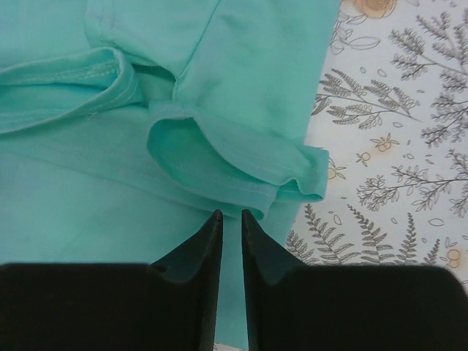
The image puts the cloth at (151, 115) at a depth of 6.9 inches.
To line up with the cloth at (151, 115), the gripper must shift left.
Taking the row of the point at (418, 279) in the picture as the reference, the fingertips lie above it.
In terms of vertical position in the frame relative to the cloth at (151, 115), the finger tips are further down.
